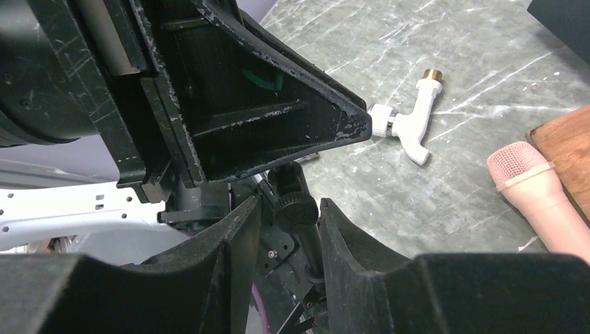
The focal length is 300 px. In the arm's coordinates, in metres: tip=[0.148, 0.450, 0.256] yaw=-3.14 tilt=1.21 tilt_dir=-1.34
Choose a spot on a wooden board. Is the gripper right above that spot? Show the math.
Wooden board: at (560, 138)
Spot straight below the gripper: (288, 203)
Offset right in the picture ≈ 0.154 m
Offset up in the picture ≈ 0.079 m
Picture right, in the arm's axes = (cos(yaw), sin(yaw)) = (cos(-3.14), sin(-3.14)) = (-1.000, -0.002)
Picture up, in the arm's axes = (-sin(yaw), cos(yaw)) = (0.002, -1.000)
Move = offset right * picture right + offset up * picture up = 0.154 * (-1.000, -0.002) + 0.079 * (0.002, -1.000) = (-0.154, -0.079) m
Goal = tip + move = (0.148, 0.450) + (-0.154, -0.079) = (-0.006, 0.371) m
Distance to move = sqrt((-0.154)^2 + (-0.079)^2) = 0.173 m
Lined up (within 0.02 m)? 0.173 >= 0.02, so no
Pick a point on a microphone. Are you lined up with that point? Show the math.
Microphone: at (525, 177)
Spot straight below the gripper: (288, 203)
Offset right in the picture ≈ 0.118 m
Offset up in the picture ≈ 0.039 m
Picture right, in the arm's axes = (cos(yaw), sin(yaw)) = (cos(-3.14), sin(-3.14)) = (-1.000, -0.002)
Picture up, in the arm's axes = (-sin(yaw), cos(yaw)) = (0.002, -1.000)
Move = offset right * picture right + offset up * picture up = 0.118 * (-1.000, -0.002) + 0.039 * (0.002, -1.000) = (-0.118, -0.039) m
Goal = tip + move = (0.148, 0.450) + (-0.118, -0.039) = (0.030, 0.411) m
Distance to move = sqrt((-0.118)^2 + (-0.039)^2) = 0.124 m
Lined up (within 0.02 m)? 0.124 >= 0.02, so no
